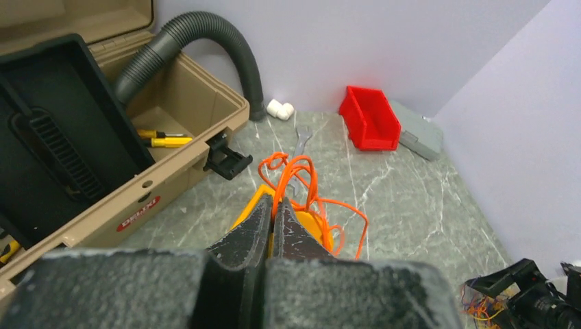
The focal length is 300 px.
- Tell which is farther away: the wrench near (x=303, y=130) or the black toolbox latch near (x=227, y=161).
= wrench
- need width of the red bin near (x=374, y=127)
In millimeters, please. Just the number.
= 142
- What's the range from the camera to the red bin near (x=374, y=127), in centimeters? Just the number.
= 86.5
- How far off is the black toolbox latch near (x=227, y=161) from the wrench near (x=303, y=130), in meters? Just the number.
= 0.326
